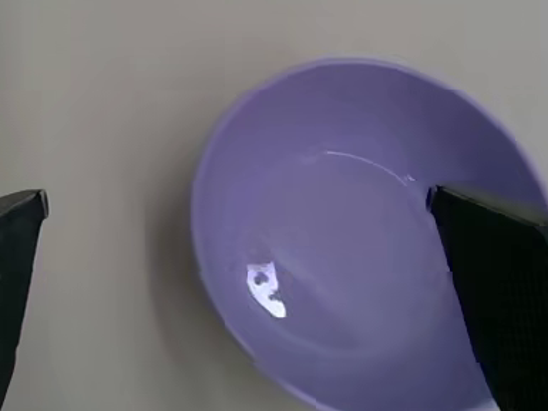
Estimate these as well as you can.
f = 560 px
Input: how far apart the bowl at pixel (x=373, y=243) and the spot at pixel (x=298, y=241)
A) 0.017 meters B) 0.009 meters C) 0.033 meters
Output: C
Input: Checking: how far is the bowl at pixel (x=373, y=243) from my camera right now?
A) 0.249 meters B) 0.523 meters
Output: A
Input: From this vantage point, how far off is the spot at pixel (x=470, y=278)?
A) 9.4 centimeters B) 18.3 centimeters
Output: A
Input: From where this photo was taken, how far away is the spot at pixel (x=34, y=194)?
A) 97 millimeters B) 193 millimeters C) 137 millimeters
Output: A
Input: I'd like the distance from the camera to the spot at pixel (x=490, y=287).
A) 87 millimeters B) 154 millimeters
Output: A
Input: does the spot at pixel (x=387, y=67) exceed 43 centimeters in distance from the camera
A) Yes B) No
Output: B
